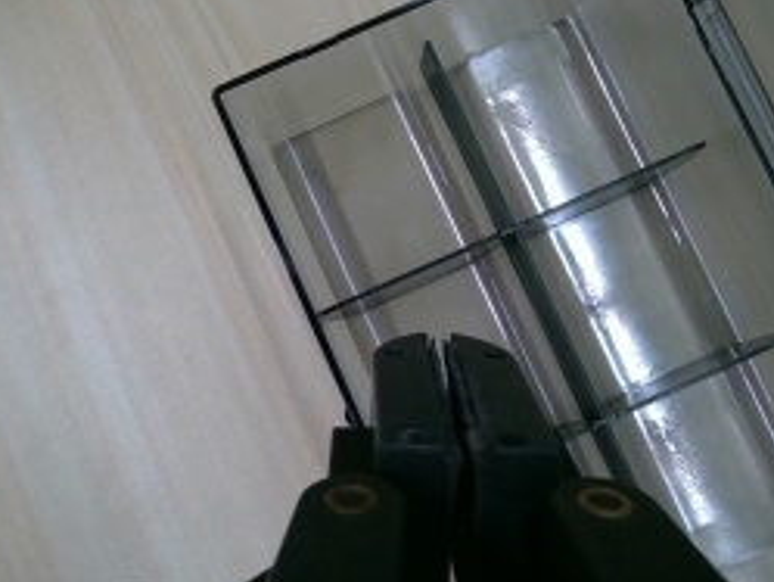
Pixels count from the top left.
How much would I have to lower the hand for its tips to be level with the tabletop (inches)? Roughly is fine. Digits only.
4
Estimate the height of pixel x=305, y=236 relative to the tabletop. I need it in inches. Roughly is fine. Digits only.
0
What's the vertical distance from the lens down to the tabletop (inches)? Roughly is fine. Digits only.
8
